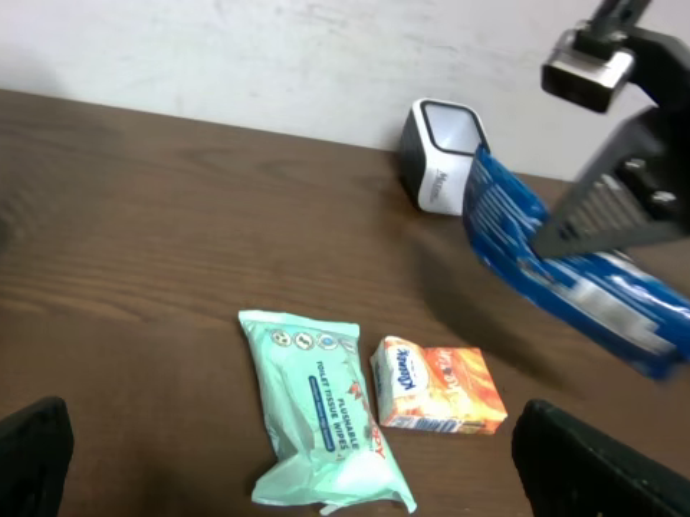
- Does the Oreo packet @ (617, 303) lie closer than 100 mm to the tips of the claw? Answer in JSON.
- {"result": false}
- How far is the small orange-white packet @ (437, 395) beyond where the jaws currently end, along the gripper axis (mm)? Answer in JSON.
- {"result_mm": 142}
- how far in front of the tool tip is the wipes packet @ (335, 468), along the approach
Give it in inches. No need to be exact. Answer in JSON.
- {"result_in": 4}
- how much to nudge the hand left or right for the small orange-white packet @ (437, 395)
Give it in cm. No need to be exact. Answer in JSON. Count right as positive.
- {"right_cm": 9}
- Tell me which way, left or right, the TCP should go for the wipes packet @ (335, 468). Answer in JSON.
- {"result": "right"}
